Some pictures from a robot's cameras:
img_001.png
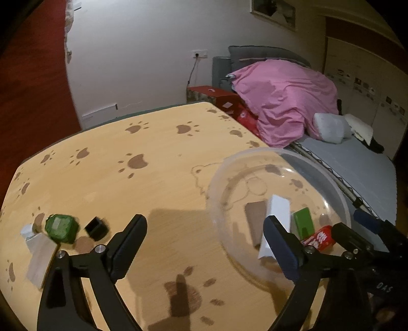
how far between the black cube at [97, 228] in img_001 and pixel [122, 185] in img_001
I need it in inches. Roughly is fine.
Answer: 4 inches.
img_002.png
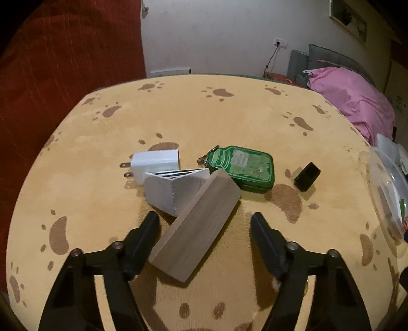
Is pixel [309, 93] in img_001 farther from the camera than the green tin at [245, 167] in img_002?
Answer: Yes.
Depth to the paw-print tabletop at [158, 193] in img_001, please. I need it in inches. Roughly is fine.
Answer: 9 inches.
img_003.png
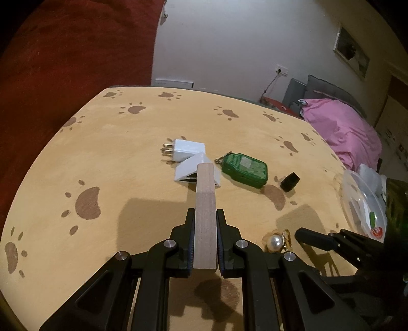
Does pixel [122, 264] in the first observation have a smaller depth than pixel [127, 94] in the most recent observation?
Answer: Yes.
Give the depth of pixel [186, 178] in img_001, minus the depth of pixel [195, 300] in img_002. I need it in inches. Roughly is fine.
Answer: 7 inches.
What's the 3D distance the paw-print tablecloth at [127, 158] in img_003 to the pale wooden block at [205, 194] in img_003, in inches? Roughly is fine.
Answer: 6 inches.
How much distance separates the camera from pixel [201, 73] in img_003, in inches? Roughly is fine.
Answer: 55 inches.
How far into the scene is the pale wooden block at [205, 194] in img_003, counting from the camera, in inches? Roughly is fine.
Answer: 5 inches.
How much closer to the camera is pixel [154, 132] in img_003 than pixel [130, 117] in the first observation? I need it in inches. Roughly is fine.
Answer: 6 inches.
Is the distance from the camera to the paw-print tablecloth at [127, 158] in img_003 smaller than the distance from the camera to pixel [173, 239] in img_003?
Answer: No.
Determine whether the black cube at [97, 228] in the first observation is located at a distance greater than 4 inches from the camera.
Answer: Yes.
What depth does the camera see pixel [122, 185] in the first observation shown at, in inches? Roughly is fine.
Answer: 9 inches.
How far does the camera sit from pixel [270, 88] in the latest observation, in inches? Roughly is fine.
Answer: 60 inches.
